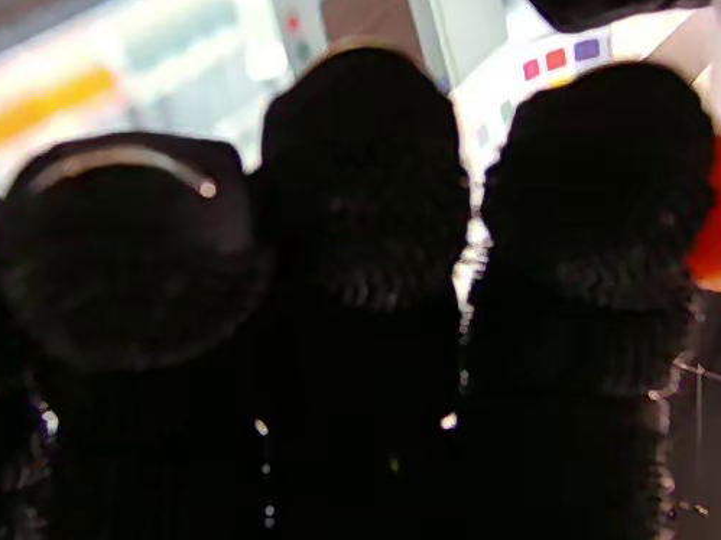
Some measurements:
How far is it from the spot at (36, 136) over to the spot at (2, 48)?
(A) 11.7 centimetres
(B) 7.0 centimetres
(B) 7.0 centimetres
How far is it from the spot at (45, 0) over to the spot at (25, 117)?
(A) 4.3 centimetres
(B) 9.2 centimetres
(B) 9.2 centimetres
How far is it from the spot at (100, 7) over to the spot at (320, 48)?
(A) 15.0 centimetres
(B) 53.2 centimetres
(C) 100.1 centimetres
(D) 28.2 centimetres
(D) 28.2 centimetres
